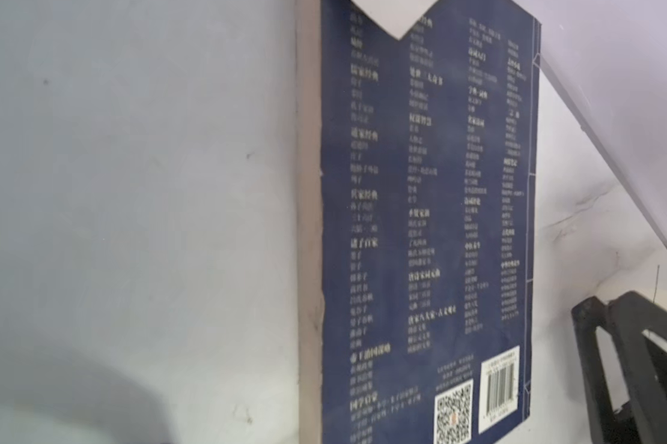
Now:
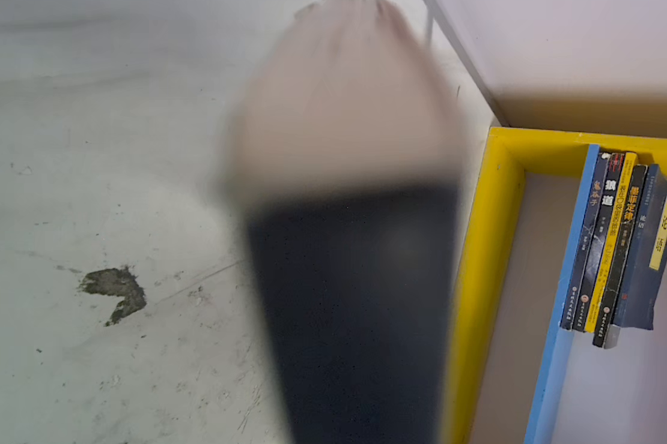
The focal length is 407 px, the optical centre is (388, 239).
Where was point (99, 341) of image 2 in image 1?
out of view
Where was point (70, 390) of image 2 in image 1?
out of view
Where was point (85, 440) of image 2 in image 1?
out of view
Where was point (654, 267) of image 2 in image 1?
out of view
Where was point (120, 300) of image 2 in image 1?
out of view
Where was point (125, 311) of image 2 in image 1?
out of view
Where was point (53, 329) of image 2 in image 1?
out of view
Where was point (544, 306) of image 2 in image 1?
out of view
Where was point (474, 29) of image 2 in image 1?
out of view
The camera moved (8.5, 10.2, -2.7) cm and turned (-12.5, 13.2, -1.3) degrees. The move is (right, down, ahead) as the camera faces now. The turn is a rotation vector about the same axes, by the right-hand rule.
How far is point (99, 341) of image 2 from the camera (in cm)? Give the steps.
Same point in image 1: out of view, so can't triangulate
Estimated depth ≈ 19.9 cm
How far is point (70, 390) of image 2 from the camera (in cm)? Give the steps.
Same point in image 1: out of view, so can't triangulate
Estimated depth ≈ 19.2 cm
